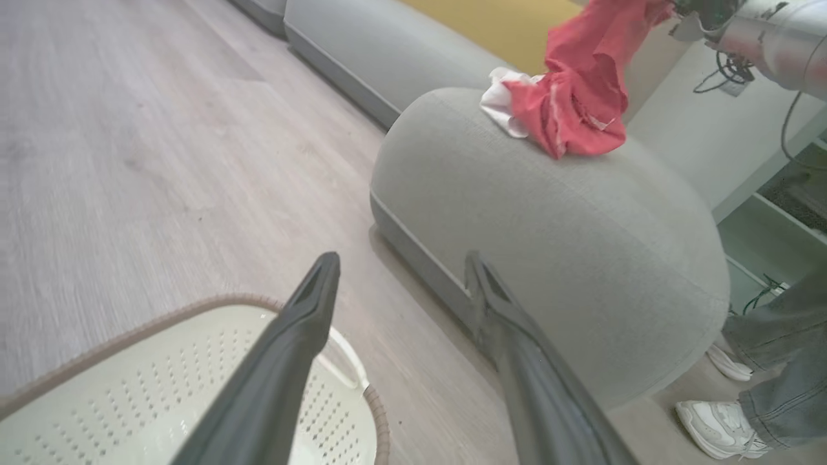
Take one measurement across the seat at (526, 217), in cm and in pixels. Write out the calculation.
Actual size ~ 56.1 cm
Edges: (388, 133), (717, 334)
Apparent size = sqrt((717 - 388)**2 + (334 - 133)**2) = 386 px
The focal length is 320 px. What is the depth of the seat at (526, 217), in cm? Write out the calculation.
Distance from the camera = focal length * actual size / apparent size = 320 * 56.1 / 386 = 46.5 cm
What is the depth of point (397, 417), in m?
0.453
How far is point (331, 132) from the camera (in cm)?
105.6
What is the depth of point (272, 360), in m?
0.070
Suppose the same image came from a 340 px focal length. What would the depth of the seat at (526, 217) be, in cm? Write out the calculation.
Distance from the camera = focal length * actual size / apparent size = 340 * 56.1 / 386 = 49.4 cm
